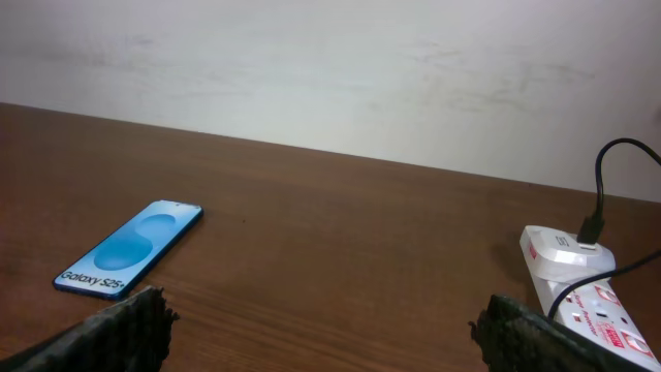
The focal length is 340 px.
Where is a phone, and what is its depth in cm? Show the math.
Location: (108, 270)
Endpoints: (80, 293), (194, 205)
Span in pixels = √((194 − 80)² + (293 − 205)²) = 144 px
True span ≈ 15.4 cm
Distance from the camera = focal length × true span / span in pixels = 340 × 15.4 / 144 = 36.4 cm
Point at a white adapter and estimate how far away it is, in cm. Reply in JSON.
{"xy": [561, 261], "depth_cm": 31.5}
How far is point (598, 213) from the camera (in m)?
0.312
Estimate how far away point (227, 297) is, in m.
0.320
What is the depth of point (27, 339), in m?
0.270
